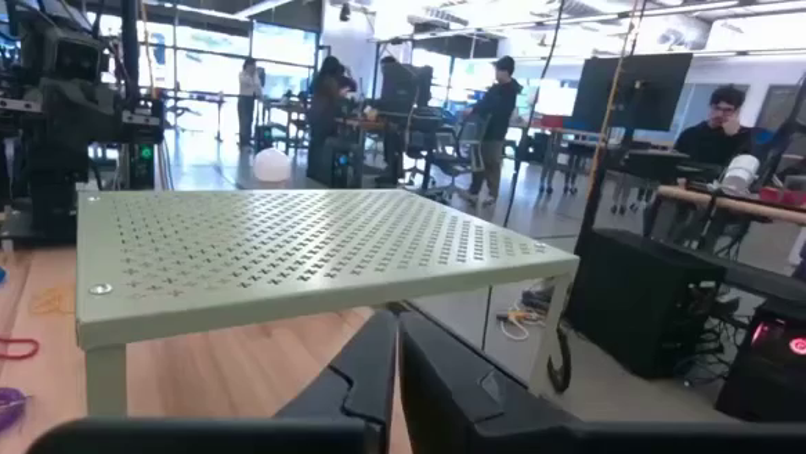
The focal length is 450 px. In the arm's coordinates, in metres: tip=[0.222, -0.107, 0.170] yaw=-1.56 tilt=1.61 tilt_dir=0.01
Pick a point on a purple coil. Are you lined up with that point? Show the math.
Purple coil: at (6, 396)
Where the gripper would land, going straight down: below the picture
Error right in the picture ~ -0.259 m
Error up in the picture ~ 0.188 m
Picture right, in the arm's axes = (cos(yaw), sin(yaw)) = (cos(-1.56), sin(-1.56)) = (0.011, -1.000)
Picture up, in the arm's axes = (-sin(yaw), cos(yaw)) = (1.000, 0.011)
Move = error right * picture right + error up * picture up = -0.259 * (0.011, -1.000) + 0.188 * (1.000, 0.011) = (0.185, 0.261) m
Goal = tip + move = (0.222, -0.107) + (0.185, 0.261) = (0.407, 0.154) m
Distance to move = sqrt(0.185**2 + 0.261**2) = 0.320 m
Lined up (within 0.02 m)? 0.320 >= 0.02, so no
